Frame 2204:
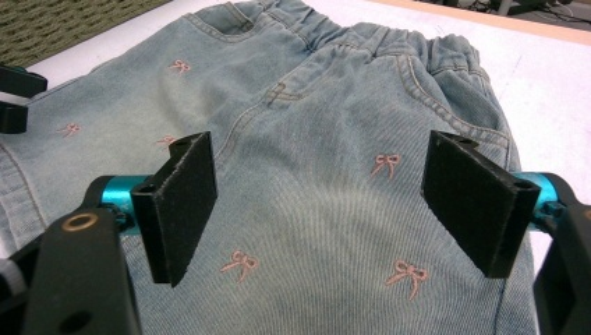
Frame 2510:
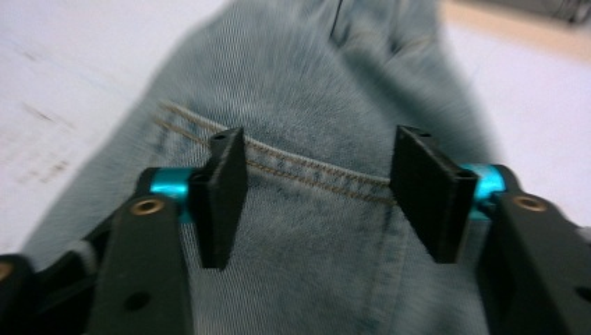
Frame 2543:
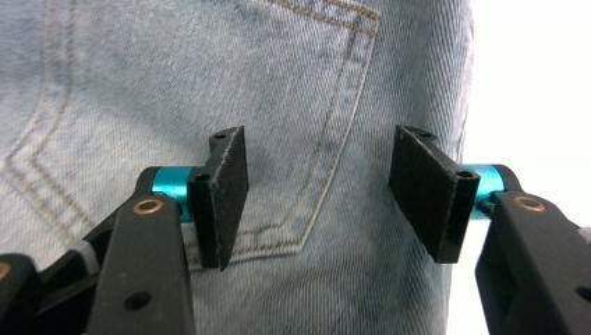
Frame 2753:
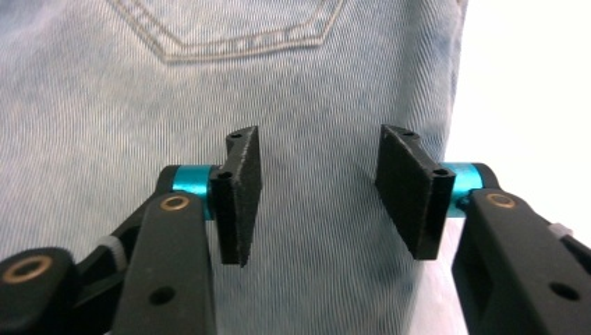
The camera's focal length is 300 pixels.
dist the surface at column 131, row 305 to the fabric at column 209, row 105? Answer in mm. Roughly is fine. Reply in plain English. Around 90 millimeters, point to point.
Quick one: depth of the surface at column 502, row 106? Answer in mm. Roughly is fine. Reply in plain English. Maybe 124 millimeters.
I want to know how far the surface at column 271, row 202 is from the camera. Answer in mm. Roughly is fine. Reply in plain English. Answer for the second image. I'd estimate 150 millimeters.
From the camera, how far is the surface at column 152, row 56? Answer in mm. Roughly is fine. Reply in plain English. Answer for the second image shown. The surface at column 152, row 56 sits about 230 millimeters away.
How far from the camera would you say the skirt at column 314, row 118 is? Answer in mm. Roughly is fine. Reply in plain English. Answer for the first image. Somewhere near 200 millimeters.
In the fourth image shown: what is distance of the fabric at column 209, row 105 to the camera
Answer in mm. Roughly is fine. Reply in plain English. Its depth is about 124 millimeters.
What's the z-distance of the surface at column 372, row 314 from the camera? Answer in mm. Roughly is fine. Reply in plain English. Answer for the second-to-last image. It's 83 millimeters away.
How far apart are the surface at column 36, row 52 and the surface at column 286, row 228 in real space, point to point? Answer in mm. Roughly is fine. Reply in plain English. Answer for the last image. Just about 138 millimeters.
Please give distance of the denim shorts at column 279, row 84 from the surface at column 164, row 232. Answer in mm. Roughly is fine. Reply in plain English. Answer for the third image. 71 millimeters or so.
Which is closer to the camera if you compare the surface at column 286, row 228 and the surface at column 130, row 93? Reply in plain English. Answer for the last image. It looks like the surface at column 286, row 228 is nearer.
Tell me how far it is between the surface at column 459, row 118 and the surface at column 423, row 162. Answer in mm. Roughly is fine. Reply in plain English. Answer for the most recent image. Around 62 millimeters, point to point.
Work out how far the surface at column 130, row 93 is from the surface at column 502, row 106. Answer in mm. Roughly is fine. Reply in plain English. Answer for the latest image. Best guess: 155 millimeters.
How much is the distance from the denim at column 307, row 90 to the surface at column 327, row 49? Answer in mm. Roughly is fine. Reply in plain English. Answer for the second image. About 35 millimeters apart.
